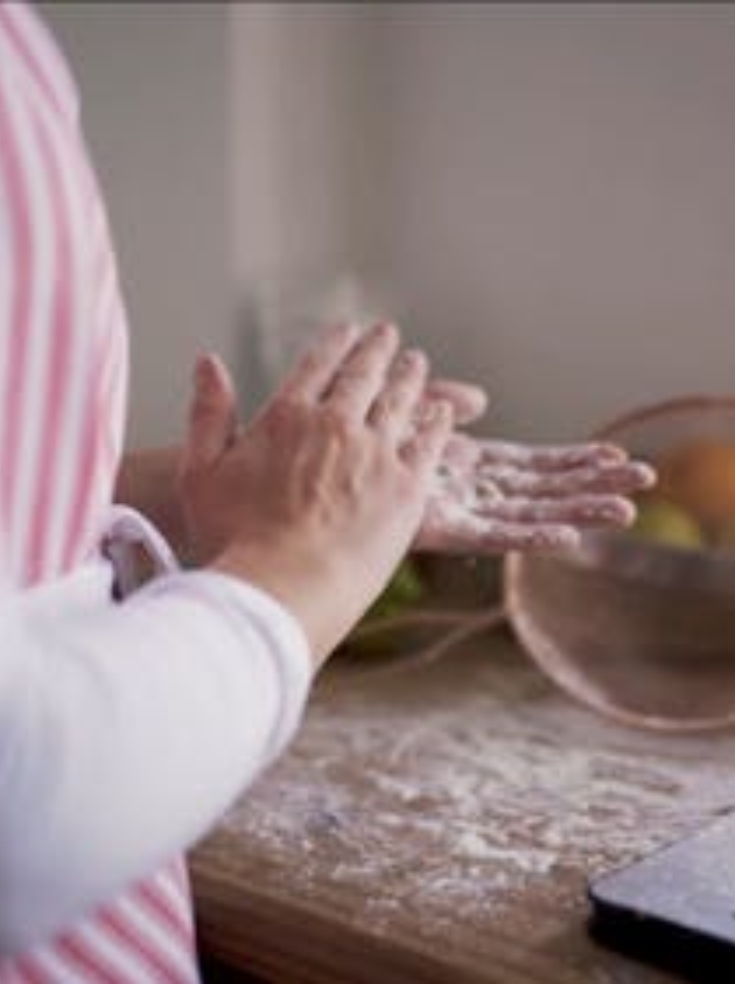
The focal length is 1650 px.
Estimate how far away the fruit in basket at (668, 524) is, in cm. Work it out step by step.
Opposite edges: (634, 521), (704, 541)
Physical size ~ 4.7 cm
Apparent size = sqrt((704 - 634)**2 + (541 - 521)**2) = 73 px
Distance from the camera = focal length * physical size / apparent size = 1650 * 4.7 / 73 = 106.2 cm
